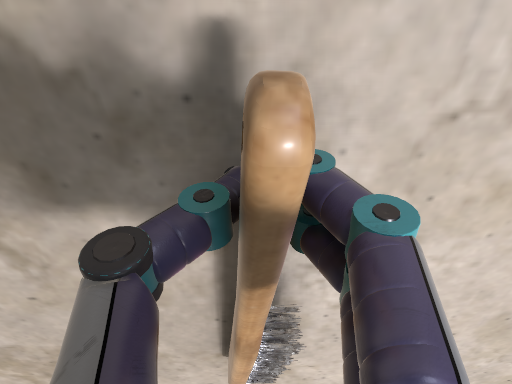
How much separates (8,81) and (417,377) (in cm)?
14.7

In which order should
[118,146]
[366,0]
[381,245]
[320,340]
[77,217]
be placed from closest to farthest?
[381,245] < [366,0] < [118,146] < [77,217] < [320,340]

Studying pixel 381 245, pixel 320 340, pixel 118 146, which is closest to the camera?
pixel 381 245

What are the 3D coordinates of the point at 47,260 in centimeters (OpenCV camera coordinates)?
(-11.8, 3.9, 18.8)

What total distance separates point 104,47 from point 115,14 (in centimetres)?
1.2

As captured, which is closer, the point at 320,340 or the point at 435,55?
the point at 435,55

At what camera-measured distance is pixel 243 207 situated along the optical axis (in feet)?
0.241

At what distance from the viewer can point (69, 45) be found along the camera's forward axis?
11.0 centimetres

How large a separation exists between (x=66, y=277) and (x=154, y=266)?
15.0cm

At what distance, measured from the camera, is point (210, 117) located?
12.8 cm

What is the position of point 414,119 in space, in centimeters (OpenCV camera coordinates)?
(6.2, -2.8, 13.0)

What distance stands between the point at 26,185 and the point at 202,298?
0.396ft

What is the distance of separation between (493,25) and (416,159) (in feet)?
0.178

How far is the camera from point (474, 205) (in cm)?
16.2

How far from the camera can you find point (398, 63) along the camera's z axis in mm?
115

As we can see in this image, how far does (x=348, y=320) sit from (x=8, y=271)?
204mm

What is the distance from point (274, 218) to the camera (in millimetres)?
72

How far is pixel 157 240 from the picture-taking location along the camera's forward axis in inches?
3.32

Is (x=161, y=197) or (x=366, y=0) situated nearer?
(x=366, y=0)

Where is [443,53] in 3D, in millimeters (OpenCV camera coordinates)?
(64, -47, 113)

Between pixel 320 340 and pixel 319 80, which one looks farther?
pixel 320 340

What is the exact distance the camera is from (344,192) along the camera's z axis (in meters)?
0.082

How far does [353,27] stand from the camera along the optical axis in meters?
0.107
